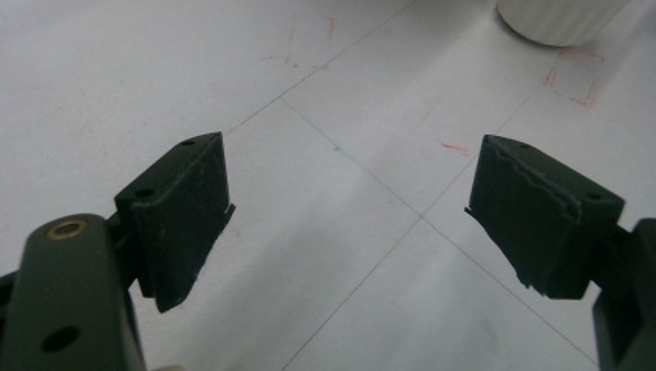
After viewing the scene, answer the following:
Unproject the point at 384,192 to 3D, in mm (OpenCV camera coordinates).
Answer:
(26, 3, 149)

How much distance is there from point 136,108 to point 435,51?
0.536ft

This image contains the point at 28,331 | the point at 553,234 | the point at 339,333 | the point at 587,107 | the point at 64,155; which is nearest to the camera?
the point at 28,331

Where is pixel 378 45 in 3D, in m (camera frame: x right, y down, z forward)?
(0.030, -0.080, 0.192)

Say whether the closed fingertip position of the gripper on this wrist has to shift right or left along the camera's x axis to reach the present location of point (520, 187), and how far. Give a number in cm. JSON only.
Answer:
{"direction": "right", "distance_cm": 3.7}

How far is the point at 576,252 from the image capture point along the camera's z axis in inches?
2.78

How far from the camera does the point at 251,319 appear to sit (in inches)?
4.80

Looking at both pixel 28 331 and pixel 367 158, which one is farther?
pixel 367 158

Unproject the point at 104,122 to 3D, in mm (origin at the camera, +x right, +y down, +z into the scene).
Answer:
(-106, -30, 158)

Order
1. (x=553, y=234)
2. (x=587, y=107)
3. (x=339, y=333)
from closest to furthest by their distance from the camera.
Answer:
(x=553, y=234), (x=339, y=333), (x=587, y=107)

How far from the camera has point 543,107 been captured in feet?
0.577

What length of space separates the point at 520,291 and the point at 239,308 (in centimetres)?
11.0

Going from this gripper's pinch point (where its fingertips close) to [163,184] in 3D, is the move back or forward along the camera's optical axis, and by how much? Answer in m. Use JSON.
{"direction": "back", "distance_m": 0.039}

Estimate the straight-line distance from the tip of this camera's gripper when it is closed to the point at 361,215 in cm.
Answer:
3.2

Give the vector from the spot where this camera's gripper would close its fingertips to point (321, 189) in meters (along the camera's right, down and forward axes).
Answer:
(-0.013, -0.005, 0.036)

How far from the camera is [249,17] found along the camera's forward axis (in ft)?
0.649

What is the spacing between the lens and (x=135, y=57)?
0.179 m

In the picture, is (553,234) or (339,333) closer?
(553,234)

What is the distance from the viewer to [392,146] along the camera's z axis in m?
0.161

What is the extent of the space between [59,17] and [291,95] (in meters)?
0.145

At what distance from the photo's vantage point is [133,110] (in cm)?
16.3

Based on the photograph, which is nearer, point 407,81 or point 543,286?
point 543,286

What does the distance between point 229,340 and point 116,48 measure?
0.165m

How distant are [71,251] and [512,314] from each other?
0.141 meters

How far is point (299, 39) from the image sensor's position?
19.1 cm

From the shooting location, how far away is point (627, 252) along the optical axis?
0.065 metres

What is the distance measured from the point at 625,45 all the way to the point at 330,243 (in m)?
0.217
